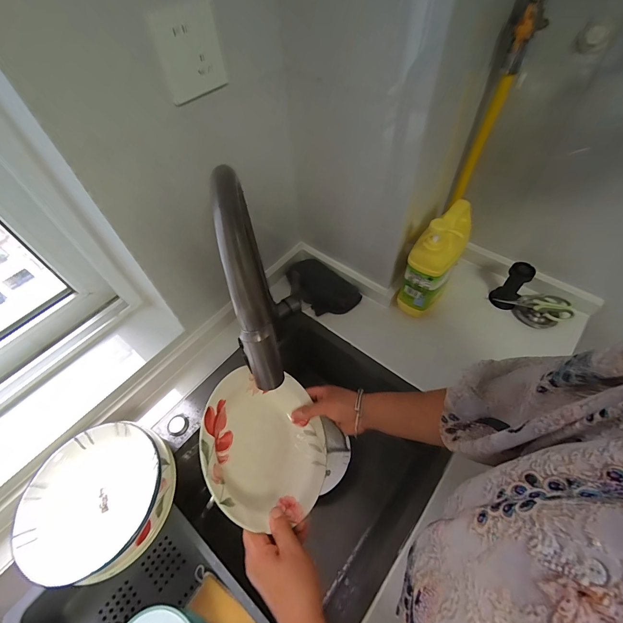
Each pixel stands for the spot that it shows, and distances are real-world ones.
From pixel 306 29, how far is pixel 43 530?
2.777 ft

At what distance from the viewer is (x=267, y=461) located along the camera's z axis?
1.491 feet

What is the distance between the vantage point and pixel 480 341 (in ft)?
2.312

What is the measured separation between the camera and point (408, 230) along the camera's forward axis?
1.940 ft

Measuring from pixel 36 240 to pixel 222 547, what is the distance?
1.899ft

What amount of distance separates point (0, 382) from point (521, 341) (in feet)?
3.398

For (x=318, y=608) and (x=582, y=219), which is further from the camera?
(x=582, y=219)

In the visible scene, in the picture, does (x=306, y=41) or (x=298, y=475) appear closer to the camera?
(x=298, y=475)

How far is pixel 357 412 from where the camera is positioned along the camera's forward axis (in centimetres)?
46.9

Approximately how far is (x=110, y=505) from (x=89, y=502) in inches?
1.55

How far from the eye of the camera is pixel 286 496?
17.21 inches

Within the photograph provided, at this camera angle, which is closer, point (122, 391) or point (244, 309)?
point (244, 309)

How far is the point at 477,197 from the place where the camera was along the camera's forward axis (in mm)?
683

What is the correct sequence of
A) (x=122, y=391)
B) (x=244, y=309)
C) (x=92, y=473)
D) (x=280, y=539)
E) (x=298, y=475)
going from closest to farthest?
(x=244, y=309) → (x=280, y=539) → (x=298, y=475) → (x=92, y=473) → (x=122, y=391)

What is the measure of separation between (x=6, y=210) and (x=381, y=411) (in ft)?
2.060

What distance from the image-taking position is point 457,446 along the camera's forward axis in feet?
1.292

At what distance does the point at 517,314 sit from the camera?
0.691 m

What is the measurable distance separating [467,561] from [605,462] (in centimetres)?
14.1

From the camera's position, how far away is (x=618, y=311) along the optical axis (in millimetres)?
635

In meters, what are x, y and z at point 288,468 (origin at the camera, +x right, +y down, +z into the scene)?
(-0.034, 0.227, 0.466)

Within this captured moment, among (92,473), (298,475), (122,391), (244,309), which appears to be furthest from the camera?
(122,391)

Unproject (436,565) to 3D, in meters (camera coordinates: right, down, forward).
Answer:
(0.122, 0.248, 0.313)

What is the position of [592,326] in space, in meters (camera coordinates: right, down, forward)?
(0.581, 0.031, 0.664)
